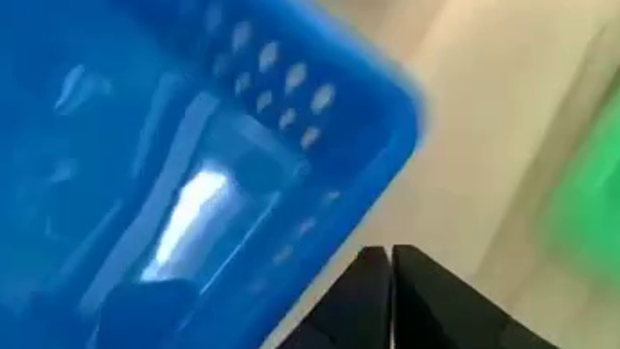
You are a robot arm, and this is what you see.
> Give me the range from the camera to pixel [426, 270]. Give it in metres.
0.091
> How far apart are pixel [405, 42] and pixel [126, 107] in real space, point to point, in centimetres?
7.9
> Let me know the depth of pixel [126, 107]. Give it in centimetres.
15.5
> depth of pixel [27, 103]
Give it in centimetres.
15.5
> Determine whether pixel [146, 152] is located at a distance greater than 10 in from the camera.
no
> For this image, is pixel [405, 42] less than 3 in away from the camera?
no
